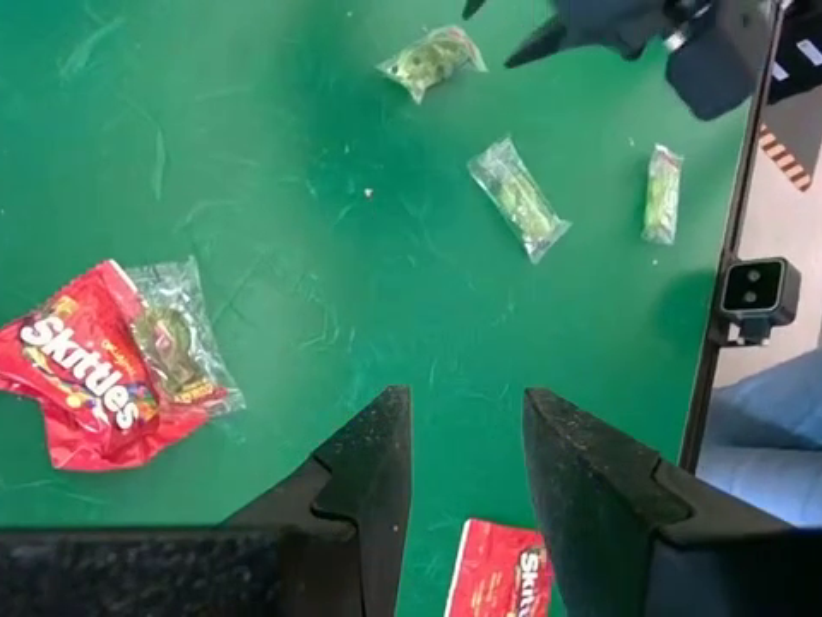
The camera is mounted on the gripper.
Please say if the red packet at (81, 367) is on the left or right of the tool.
left
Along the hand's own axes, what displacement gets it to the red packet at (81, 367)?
0.150 m left, 0.043 m down, 0.109 m forward
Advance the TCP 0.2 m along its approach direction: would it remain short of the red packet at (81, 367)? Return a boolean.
false
